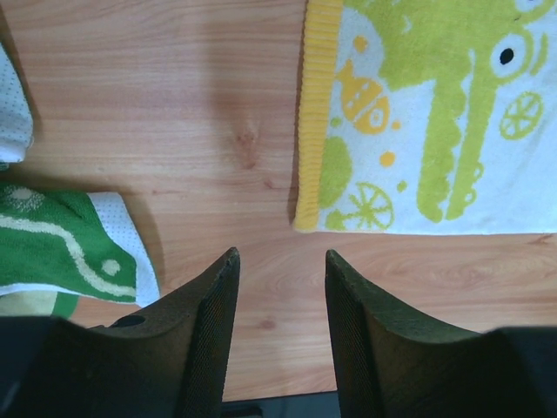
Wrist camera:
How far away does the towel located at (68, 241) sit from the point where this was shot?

21.7 centimeters

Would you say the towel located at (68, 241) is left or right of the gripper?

left

